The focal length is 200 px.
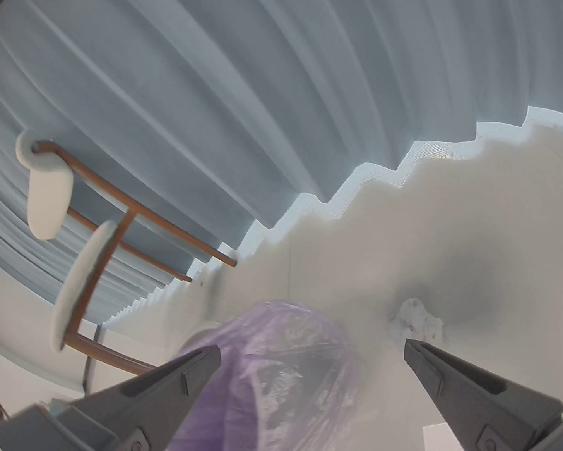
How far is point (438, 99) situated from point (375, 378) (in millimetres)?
621

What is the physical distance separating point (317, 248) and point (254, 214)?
8.63 inches

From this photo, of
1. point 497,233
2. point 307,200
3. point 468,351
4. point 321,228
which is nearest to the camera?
point 468,351

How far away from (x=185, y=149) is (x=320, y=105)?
13.36 inches

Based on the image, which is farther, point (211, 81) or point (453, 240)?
point (211, 81)

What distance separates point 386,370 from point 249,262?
0.548 meters

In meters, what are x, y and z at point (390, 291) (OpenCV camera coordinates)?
(0.211, 0.127, 0.340)

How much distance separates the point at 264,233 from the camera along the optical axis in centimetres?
75.0

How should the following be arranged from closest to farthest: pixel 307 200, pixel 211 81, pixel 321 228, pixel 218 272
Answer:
pixel 211 81, pixel 321 228, pixel 307 200, pixel 218 272

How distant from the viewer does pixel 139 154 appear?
0.505m

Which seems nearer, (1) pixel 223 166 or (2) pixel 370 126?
(2) pixel 370 126

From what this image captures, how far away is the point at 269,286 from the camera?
0.572m

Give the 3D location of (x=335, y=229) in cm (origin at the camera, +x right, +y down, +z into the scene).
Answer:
(14.8, 0.8, 53.9)

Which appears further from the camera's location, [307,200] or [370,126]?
[307,200]

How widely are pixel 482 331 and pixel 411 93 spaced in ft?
1.754

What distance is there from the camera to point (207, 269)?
88.5 centimetres

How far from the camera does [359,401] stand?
25.2 centimetres

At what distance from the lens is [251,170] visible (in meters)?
0.564

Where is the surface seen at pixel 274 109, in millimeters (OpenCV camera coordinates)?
(-21, -242, 400)

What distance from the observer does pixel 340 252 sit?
0.482 m

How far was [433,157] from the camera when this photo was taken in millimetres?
463

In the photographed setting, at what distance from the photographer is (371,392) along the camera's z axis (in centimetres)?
24.9

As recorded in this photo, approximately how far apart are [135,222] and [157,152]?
361mm
